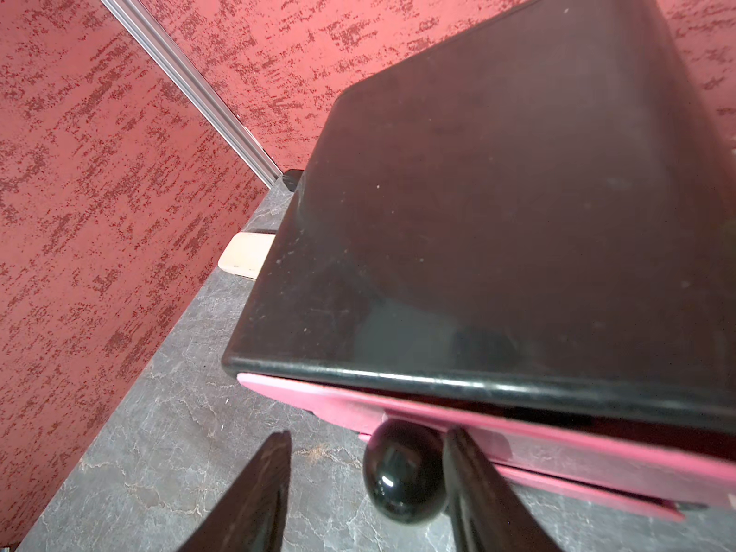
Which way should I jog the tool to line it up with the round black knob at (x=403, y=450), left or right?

right

